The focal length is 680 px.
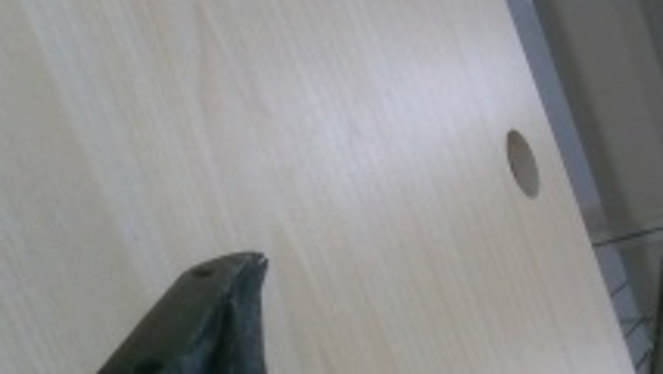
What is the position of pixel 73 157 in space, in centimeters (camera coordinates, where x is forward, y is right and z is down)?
(20.4, -7.4, -0.8)

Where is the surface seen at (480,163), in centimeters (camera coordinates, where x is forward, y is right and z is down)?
(42.2, 9.5, -1.4)

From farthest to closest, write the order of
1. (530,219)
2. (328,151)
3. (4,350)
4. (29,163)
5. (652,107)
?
(652,107) → (530,219) → (328,151) → (29,163) → (4,350)

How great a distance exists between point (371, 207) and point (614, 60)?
1.645 meters

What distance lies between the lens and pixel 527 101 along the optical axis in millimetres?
522

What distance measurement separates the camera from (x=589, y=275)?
1.725 ft

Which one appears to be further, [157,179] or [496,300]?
[496,300]

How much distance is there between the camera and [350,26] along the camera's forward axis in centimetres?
34.6

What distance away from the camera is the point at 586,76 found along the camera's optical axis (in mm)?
1796

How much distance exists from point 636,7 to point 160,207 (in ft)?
5.762

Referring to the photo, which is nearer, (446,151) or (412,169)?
(412,169)

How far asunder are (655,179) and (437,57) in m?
1.563

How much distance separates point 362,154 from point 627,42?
1634 millimetres

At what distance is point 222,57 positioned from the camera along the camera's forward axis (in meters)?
0.266

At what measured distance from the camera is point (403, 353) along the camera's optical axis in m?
0.300

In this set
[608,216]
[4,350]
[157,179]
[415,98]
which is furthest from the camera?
[608,216]

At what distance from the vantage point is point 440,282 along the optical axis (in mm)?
343

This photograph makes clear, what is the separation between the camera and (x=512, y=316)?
1.299 ft

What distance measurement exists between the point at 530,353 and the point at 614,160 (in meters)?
1.556

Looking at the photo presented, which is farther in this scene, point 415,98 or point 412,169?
point 415,98

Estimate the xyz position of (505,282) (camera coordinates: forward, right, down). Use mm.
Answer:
(401, 107, 58)

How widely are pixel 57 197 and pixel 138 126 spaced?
40 mm

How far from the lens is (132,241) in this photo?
0.211 m
